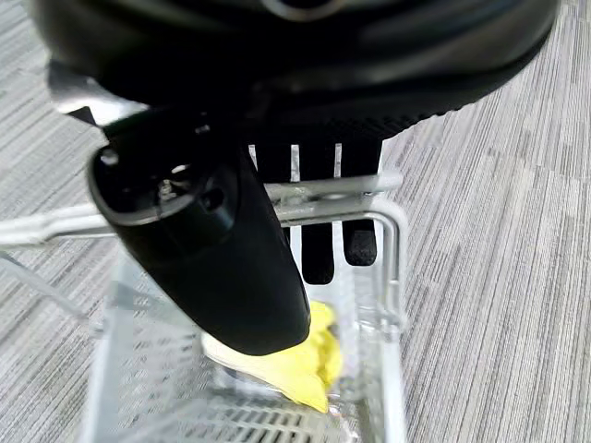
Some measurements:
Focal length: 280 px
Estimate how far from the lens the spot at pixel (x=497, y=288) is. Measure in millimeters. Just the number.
660
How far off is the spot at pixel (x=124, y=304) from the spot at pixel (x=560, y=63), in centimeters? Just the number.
169.9
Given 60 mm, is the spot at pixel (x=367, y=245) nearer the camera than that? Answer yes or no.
No
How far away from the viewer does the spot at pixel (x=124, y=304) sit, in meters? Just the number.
0.265
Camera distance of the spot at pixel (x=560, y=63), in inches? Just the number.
43.9
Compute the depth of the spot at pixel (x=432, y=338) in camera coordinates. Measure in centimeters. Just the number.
60.4
